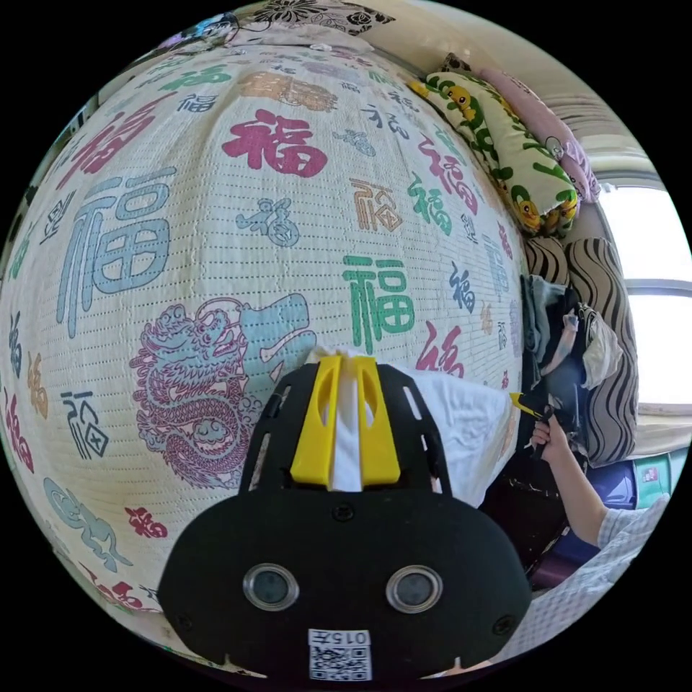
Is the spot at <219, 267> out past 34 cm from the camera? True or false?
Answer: false
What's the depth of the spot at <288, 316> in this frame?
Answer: It's roughly 19.7 cm from the lens.
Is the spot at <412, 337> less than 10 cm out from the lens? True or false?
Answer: false
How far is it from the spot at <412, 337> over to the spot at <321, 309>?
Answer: 13.6 cm or so.
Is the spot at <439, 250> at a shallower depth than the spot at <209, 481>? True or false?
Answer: false
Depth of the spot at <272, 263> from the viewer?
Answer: About 18.6 cm from the camera.
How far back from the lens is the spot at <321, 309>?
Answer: Somewhere near 21.5 cm.
